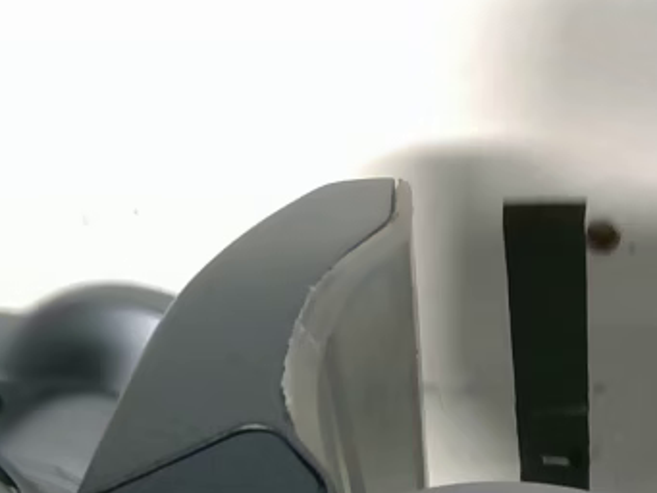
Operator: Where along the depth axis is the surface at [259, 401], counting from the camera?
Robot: The surface at [259, 401] appears at a camera distance of 77 millimetres.
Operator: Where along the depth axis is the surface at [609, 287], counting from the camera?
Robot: The surface at [609, 287] appears at a camera distance of 184 millimetres.
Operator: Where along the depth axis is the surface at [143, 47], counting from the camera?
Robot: The surface at [143, 47] appears at a camera distance of 192 millimetres.
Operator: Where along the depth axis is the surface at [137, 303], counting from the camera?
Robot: The surface at [137, 303] appears at a camera distance of 219 millimetres.
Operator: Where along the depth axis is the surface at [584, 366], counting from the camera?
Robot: The surface at [584, 366] appears at a camera distance of 196 millimetres.
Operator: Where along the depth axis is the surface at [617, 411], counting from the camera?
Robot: The surface at [617, 411] appears at a camera distance of 200 millimetres.
